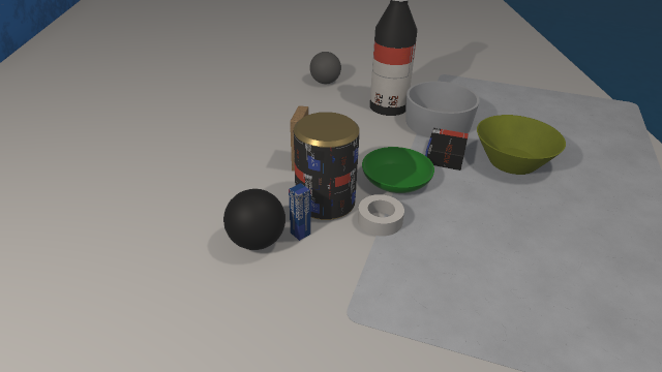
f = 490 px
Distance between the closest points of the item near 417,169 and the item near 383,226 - 1.7cm
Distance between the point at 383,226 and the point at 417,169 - 14.3cm
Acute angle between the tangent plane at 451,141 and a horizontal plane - 0 deg
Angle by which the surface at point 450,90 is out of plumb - 5 deg
